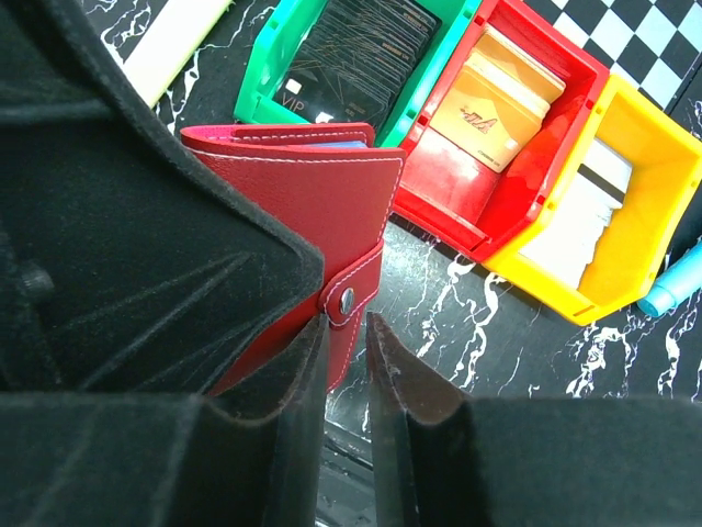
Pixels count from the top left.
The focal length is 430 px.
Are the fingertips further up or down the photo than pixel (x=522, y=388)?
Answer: up
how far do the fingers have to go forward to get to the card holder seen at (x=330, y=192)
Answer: 1.4 cm
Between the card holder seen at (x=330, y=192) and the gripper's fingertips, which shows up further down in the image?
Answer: the gripper's fingertips
